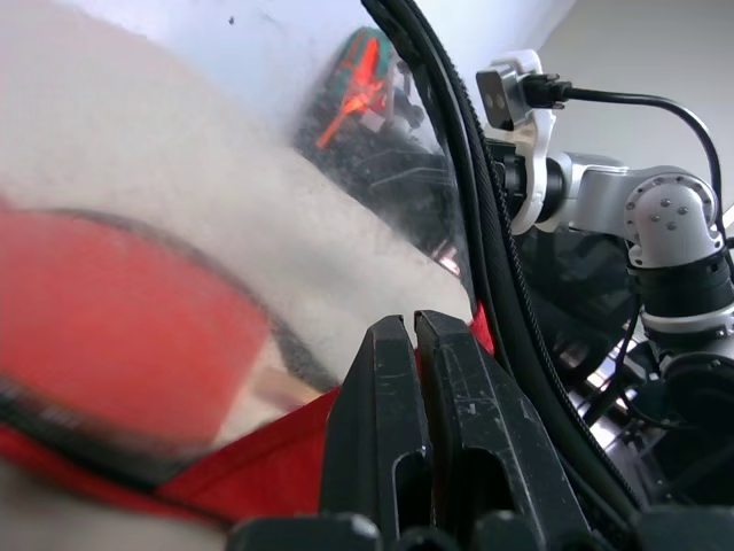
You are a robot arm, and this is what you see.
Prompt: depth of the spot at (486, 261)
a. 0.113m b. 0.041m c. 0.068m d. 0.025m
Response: a

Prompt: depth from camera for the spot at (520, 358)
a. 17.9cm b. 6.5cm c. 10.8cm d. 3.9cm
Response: c

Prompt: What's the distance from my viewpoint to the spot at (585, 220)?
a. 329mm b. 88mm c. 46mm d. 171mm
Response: a

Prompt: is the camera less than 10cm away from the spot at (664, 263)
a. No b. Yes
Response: a

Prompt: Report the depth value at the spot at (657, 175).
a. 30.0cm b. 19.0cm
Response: a

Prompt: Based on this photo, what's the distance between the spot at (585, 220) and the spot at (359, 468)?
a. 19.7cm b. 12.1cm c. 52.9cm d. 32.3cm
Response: d

